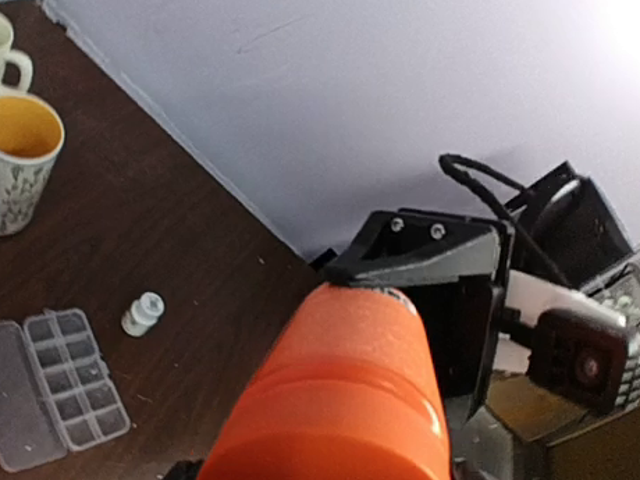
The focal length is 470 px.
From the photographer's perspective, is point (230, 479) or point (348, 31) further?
point (348, 31)

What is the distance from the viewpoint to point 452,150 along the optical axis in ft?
2.121

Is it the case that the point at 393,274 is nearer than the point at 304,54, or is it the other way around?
the point at 393,274

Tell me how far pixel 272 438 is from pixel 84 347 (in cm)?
39.6

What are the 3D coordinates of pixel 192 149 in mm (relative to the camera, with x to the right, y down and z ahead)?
(-208, -148, 737)

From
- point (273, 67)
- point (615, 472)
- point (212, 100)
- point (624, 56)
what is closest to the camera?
point (624, 56)

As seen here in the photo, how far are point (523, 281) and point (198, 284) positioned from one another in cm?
42.4

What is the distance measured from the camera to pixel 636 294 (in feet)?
2.035

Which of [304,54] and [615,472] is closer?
[304,54]

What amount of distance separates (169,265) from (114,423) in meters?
0.214

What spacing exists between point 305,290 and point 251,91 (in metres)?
0.312

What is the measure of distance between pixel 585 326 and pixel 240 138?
64.0 centimetres

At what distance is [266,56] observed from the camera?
64.9 centimetres

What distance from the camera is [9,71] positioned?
0.514 m

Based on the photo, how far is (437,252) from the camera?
18.0cm

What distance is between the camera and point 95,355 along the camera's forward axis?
40.2 cm

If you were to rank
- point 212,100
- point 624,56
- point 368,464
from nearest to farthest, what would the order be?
point 368,464
point 624,56
point 212,100

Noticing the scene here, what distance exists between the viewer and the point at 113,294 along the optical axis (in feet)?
1.534

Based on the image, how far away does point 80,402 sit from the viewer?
36.4 cm

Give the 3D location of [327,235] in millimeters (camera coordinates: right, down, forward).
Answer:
(13, -7, 776)

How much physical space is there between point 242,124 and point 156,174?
17.0cm

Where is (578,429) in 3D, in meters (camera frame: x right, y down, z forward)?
(1.705, 1.241, 2.600)

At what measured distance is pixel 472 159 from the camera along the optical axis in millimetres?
644
